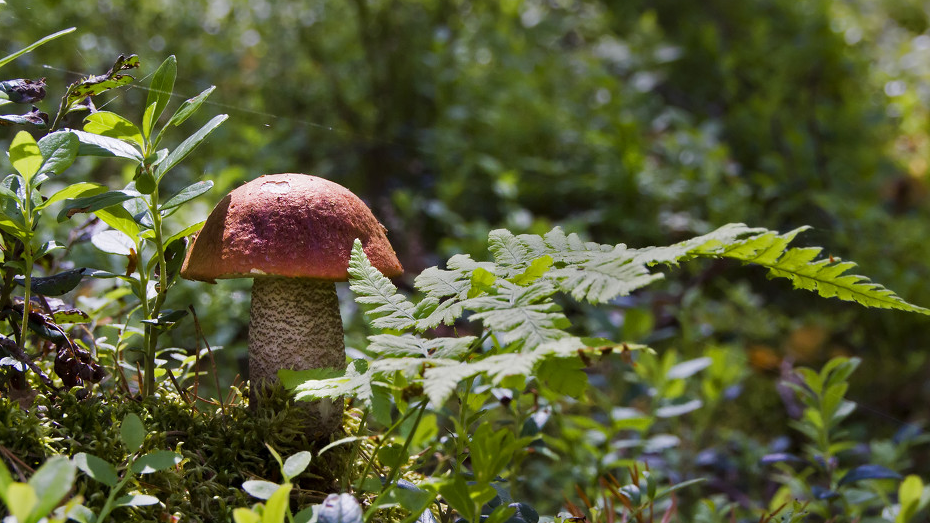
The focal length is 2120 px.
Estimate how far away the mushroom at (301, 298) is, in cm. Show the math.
Edge pixels: (232, 190), (343, 368)
Actual span ≈ 6.9 cm
Span in pixels = √((343 − 232)² + (368 − 190)²) = 210 px
Distance from the camera = focal length × actual span ÷ span in pixels = 2120 × 6.9 ÷ 210 = 69.7 cm
